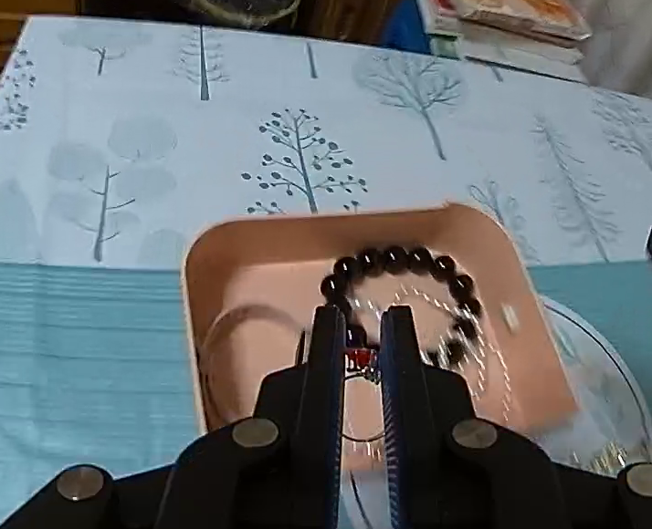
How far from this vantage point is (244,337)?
11.29 inches

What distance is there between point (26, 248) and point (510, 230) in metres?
0.305

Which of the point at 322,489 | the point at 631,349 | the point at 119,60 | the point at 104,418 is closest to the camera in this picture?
the point at 322,489

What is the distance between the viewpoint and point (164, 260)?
0.301 m

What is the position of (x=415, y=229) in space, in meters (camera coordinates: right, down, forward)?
(0.050, -0.019, 0.314)

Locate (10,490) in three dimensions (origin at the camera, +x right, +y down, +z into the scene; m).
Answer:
(-0.148, 0.112, 0.220)

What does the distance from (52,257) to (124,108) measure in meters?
0.119

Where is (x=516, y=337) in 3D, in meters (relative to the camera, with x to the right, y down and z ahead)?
(0.104, 0.042, 0.297)

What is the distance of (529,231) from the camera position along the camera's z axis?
372 mm

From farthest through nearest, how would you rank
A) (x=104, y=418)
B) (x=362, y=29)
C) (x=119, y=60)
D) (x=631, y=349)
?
(x=362, y=29) → (x=119, y=60) → (x=631, y=349) → (x=104, y=418)

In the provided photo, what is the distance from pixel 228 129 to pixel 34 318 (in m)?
0.175

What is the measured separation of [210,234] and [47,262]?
0.328ft

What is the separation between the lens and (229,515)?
0.224ft

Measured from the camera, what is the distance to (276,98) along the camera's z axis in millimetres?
380

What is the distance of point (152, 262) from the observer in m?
0.299

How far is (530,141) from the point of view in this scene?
0.421 meters

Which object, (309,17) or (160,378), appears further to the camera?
(309,17)

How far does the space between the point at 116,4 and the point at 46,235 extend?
1.004 metres

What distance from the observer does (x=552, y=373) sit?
10.66 inches

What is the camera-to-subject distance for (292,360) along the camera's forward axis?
0.288 m

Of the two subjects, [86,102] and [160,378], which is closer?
[160,378]

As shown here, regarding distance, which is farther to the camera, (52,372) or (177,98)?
(177,98)

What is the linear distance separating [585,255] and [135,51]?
1.182 feet
